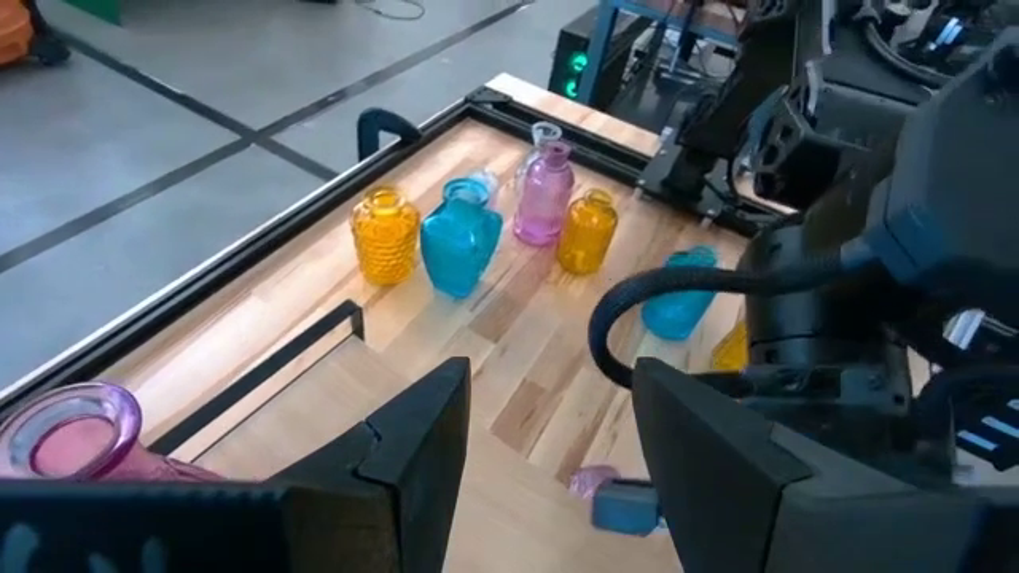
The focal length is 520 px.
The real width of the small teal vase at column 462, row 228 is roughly 7.6 centimeters.
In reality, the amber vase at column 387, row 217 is 6.5 centimeters wide.
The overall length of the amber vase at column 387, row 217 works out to 10.6 centimeters.
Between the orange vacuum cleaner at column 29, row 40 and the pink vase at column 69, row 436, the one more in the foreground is the pink vase.
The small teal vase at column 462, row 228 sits 51.2 centimeters from the camera.
